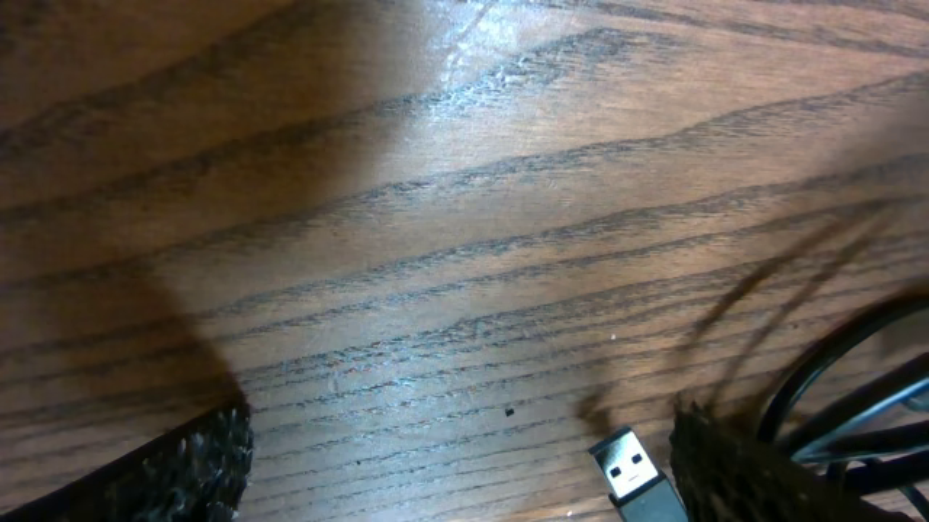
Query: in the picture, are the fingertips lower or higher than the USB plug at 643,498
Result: higher
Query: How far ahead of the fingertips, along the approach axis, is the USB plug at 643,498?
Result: ~1.7 centimeters
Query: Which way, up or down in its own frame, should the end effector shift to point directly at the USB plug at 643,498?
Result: down
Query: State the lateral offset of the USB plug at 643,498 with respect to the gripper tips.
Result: right by 5.0 centimeters
